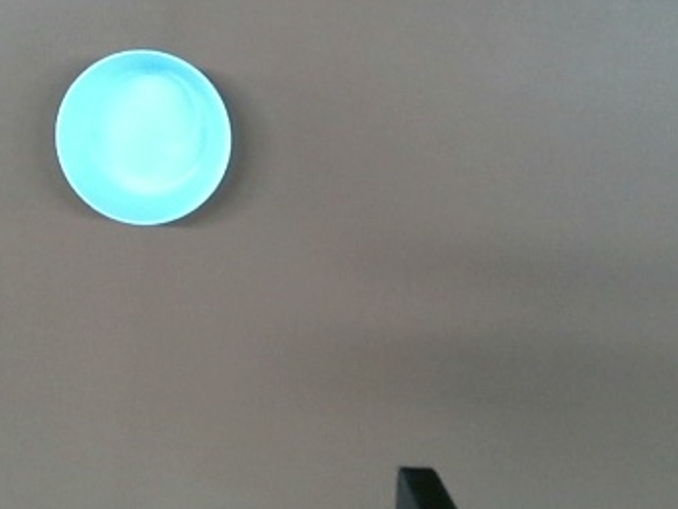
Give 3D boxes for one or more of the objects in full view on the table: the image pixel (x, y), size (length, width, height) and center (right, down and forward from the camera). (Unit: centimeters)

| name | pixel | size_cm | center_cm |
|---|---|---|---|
| light blue bowl | [142, 137] | [11.9, 11.7, 2.7] | [-13.7, -8.4, 53.0] |

